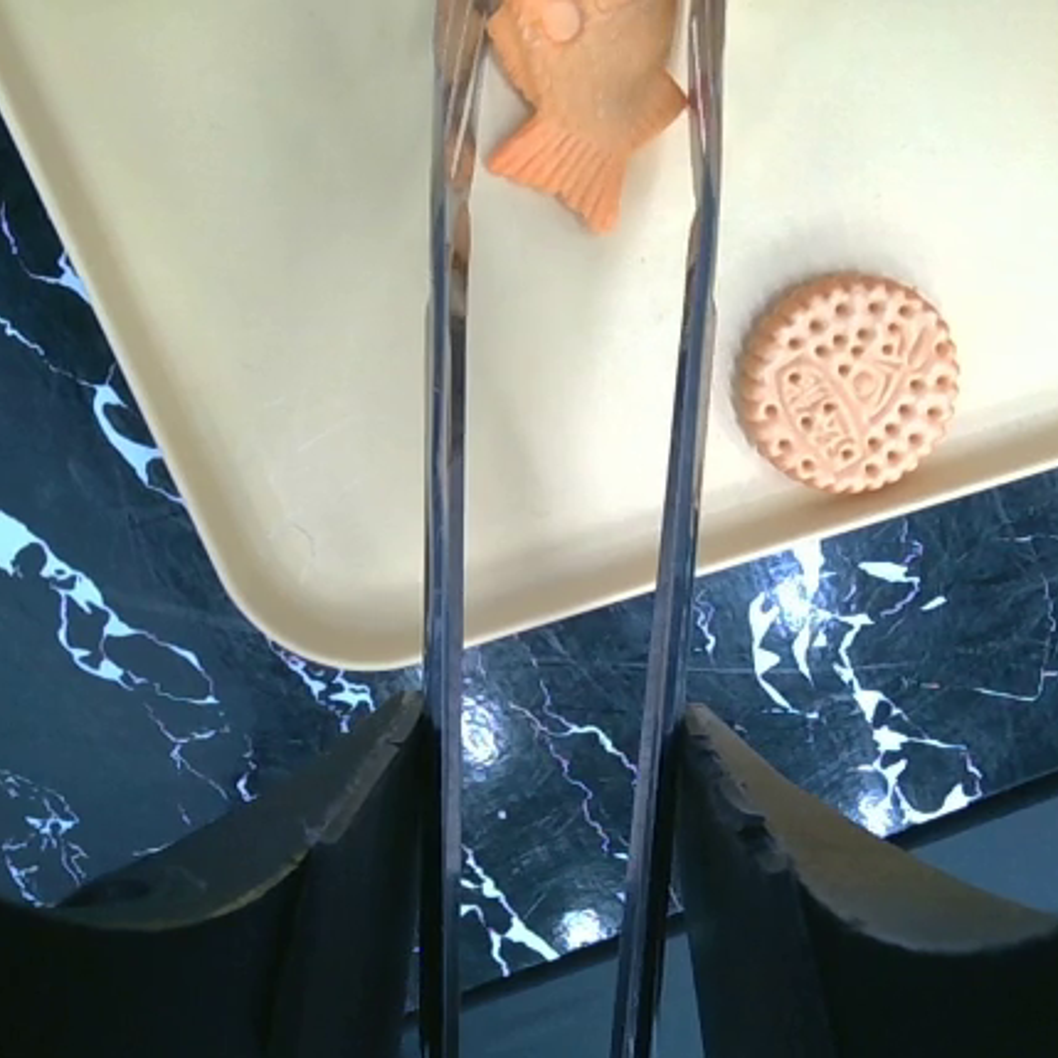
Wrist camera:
> Would a block dropped immediately to the image-right of the round dotted cookie at 844,381 crowd the space between the round dotted cookie at 844,381 and the orange fish-shaped cookie at 575,112?
No
> Going to the round dotted cookie at 844,381 after the orange fish-shaped cookie at 575,112, would the gripper head left or right?
Right
> In an unaltered print of this photo, which half, right or left, should you tell a friend to check for the part of the tray at 218,297?
Left
> Scanning the photo bottom row first and moving up, which gets encountered later, the round dotted cookie at 844,381 or the orange fish-shaped cookie at 575,112?
The orange fish-shaped cookie
> Suppose the image is rotated 180 degrees. Which of the round dotted cookie at 844,381 or the orange fish-shaped cookie at 575,112 would end up nearer the top edge?
The round dotted cookie
